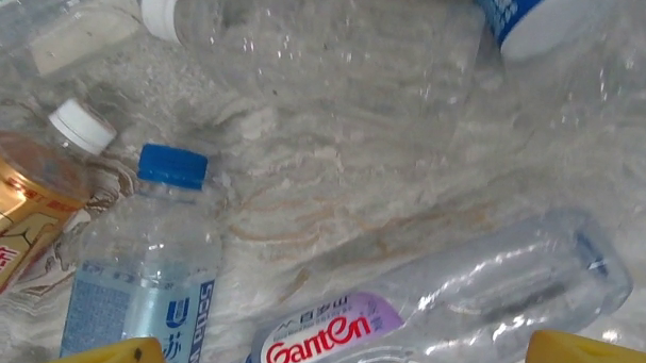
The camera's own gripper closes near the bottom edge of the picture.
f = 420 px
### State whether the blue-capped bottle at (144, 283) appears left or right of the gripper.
left

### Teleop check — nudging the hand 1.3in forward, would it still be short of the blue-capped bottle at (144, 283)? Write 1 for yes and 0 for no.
1

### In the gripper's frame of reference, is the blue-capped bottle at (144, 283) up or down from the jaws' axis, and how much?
down 1.6in

